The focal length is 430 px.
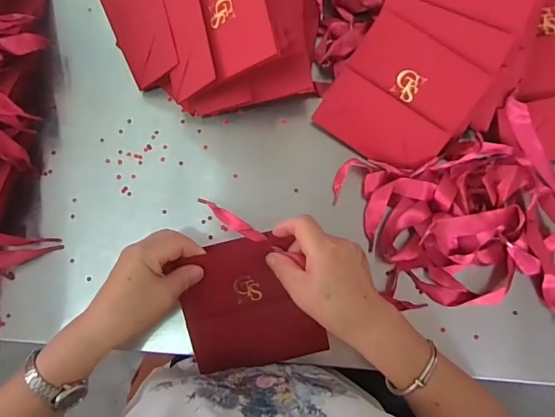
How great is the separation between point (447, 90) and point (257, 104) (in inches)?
8.45

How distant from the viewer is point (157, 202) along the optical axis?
502 millimetres

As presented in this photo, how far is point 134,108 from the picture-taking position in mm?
526

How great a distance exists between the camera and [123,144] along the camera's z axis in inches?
20.33

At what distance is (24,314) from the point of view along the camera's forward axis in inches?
18.76

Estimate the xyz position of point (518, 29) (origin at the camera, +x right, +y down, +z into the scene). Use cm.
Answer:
(25.2, -18.8, 46.7)

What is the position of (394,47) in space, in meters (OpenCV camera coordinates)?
(0.127, -0.175, 0.479)

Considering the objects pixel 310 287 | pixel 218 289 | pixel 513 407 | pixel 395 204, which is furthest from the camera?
pixel 513 407

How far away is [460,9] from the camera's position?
0.48 metres

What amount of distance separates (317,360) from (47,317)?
12.37 inches

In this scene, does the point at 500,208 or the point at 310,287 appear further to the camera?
the point at 500,208

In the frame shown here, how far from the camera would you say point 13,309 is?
0.48 meters

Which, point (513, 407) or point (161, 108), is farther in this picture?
point (513, 407)

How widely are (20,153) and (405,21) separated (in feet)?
1.48

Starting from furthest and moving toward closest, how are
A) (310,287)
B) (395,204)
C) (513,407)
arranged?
(513,407) → (395,204) → (310,287)

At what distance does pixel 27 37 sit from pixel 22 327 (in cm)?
33.4

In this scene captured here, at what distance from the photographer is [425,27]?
0.47 m

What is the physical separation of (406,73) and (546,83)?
0.16 m

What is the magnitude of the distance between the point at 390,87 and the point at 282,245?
0.22m

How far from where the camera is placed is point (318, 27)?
1.789 feet

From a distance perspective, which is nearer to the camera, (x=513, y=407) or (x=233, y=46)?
(x=233, y=46)

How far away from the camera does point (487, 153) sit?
514 mm

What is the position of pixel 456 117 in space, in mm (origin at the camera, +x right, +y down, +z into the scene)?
(194, -99, 482)
